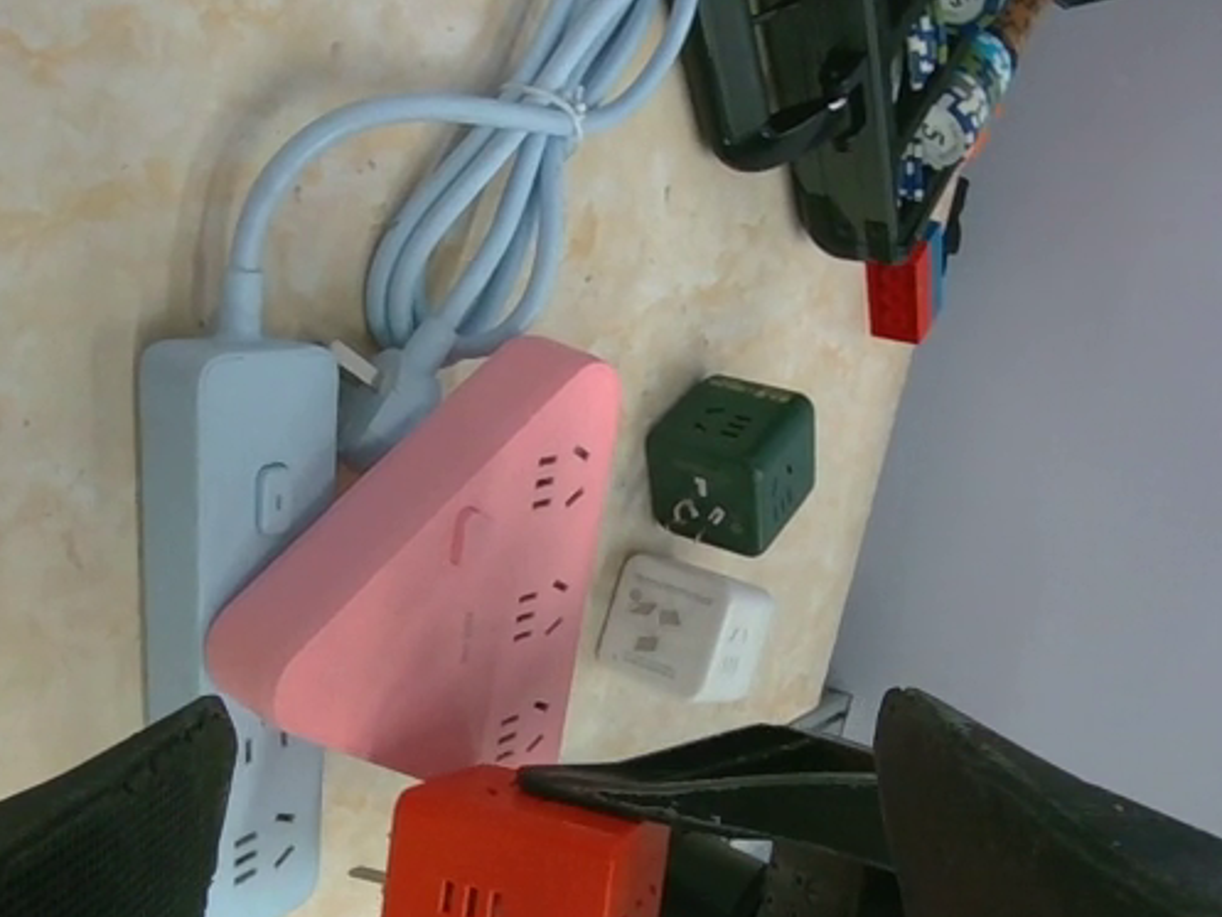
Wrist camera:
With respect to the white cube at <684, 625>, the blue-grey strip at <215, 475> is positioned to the left in the frame.
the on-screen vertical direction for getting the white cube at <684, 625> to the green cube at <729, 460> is up
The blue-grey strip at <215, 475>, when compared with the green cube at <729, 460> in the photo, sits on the left.
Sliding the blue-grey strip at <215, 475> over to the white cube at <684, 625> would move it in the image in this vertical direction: down.
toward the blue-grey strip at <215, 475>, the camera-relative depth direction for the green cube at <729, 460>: closer
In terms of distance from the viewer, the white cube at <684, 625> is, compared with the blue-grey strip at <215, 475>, farther.
